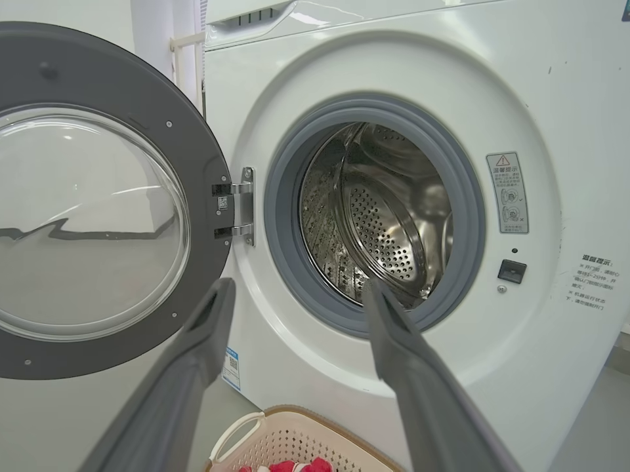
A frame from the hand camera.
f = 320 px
Say the depth of the spot at pixel (545, 93).
27.8 cm
Distance from camera to the spot at pixel (342, 418): does it exceed 130 cm? Write 1 for yes and 0 for no.
0
Judging from the image, how far is the spot at pixel (575, 328) from the spot at pixel (81, 390)?
89.6 cm
Depth comparison between the spot at pixel (81, 390) and the spot at pixel (477, 233): which is farther?
The spot at pixel (81, 390)
Note to self: check how much farther the spot at pixel (467, 244) is from the camera than the spot at pixel (575, 328).
5.5 cm
